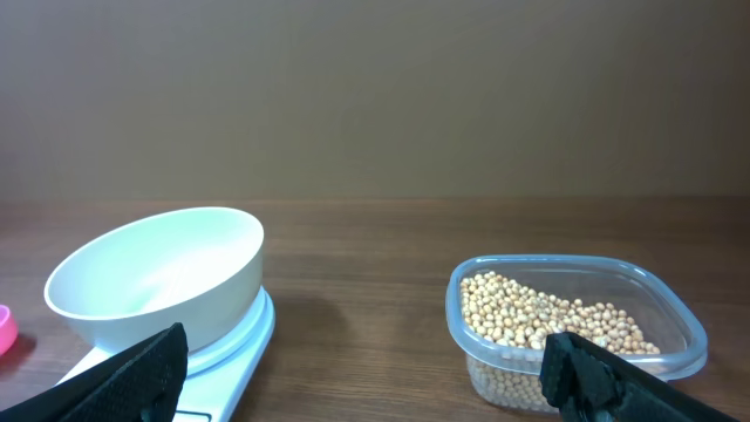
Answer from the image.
(1) Would you say the white bowl at pixel (170, 270) is less than 0.16 meters from the gripper's fingertips?
Solution: No.
(2) Would you say the white scale at pixel (223, 362) is less than 0.62 meters from the gripper's fingertips?
Solution: Yes.
